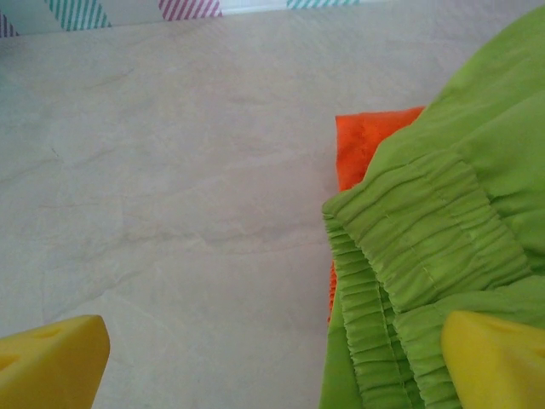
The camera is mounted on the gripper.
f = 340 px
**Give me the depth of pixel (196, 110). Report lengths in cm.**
Depth: 32.1 cm.

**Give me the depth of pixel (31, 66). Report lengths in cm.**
Depth: 45.3 cm.

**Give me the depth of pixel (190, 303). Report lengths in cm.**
Depth: 20.2 cm.

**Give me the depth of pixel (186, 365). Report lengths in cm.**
Depth: 18.1 cm.

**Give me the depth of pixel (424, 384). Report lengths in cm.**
Depth: 9.4 cm.

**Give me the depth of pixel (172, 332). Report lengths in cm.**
Depth: 19.3 cm.

